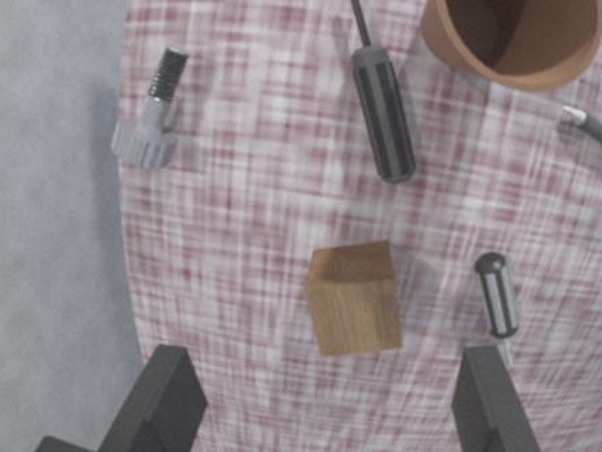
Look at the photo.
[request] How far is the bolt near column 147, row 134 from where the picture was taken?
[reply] ~19 centimetres.
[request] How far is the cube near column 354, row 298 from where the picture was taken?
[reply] ~19 centimetres.
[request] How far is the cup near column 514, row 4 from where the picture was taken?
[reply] ~14 centimetres.
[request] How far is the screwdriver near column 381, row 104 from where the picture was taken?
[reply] ~17 centimetres.
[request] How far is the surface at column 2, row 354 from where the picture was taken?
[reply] ~45 centimetres.
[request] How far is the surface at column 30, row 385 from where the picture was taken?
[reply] ~52 centimetres.
